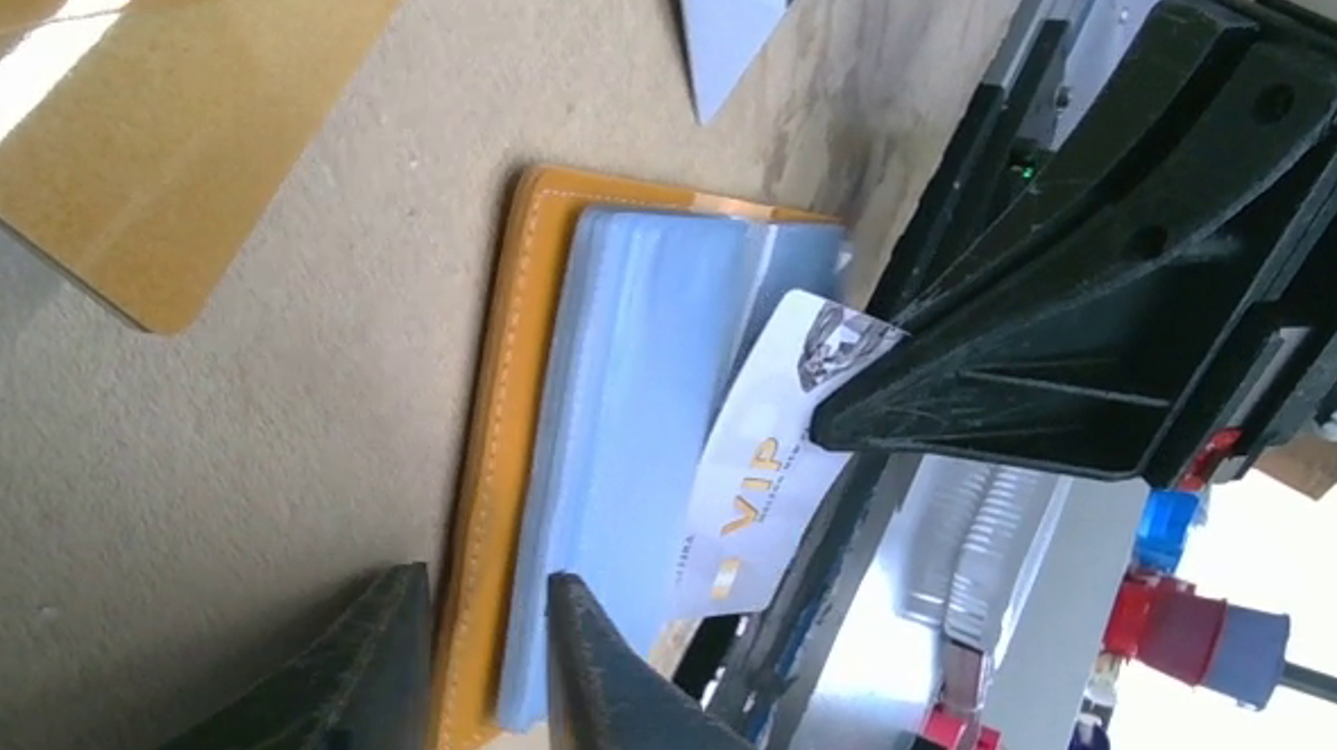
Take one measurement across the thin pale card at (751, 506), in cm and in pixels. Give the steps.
Actual size ≈ 8.4 cm
Opposite edges: (703, 617), (838, 307)
Apparent size = √((838 − 703)² + (617 − 307)²) = 338 px
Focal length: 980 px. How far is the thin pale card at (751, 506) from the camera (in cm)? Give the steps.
Depth = focal length × actual size ÷ apparent size = 980 × 8.4 ÷ 338 = 24.4 cm
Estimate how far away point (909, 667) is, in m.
0.65
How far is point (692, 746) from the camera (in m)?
0.08
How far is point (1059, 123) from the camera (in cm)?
47.7
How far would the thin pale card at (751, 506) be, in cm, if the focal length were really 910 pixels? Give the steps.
Depth = focal length × actual size ÷ apparent size = 910 × 8.4 ÷ 338 = 22.6 cm
